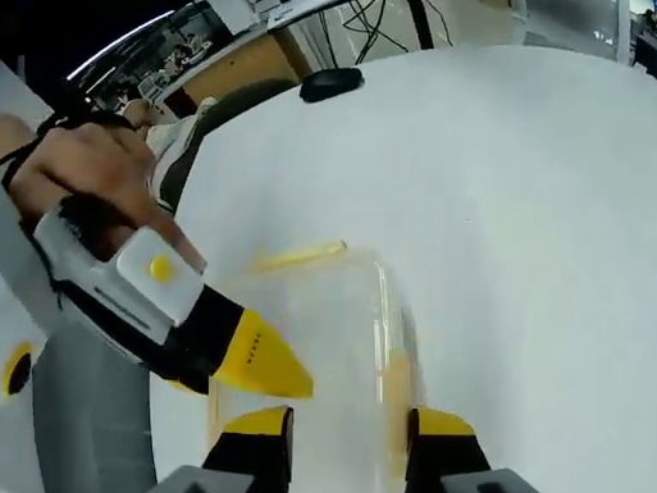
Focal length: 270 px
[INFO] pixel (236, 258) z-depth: 11 in
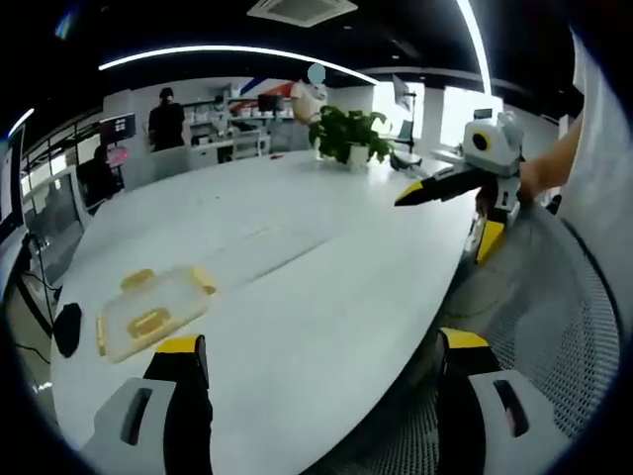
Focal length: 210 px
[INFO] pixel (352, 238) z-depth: 15 in
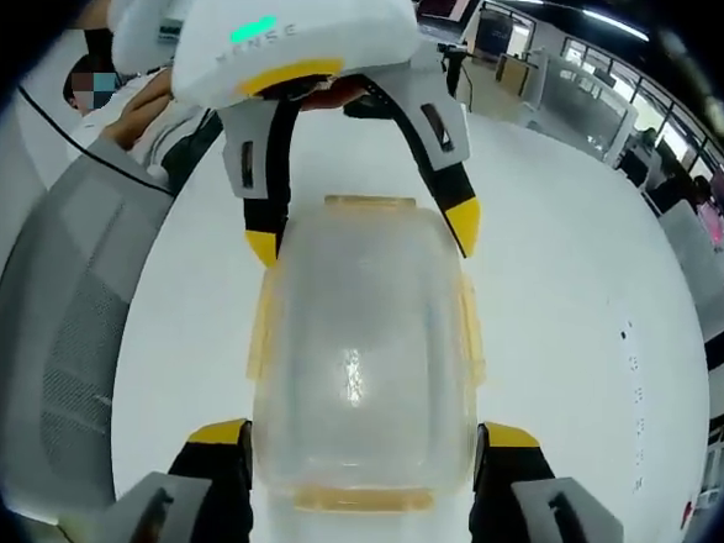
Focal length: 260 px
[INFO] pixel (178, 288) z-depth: 9 in
